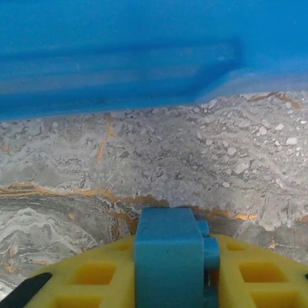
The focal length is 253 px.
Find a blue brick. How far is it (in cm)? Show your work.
Position in the image: (167, 251)
Opposite edges: (134, 258), (218, 258)
Apparent span = 218 − 134 = 84 px
Physical span ≈ 2.3 cm
Depth = focal length × physical span ÷ apparent span = 253 × 2.3 ÷ 84 = 6.9 cm
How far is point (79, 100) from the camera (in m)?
0.07
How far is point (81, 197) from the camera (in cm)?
9.7
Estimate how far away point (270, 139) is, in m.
0.10
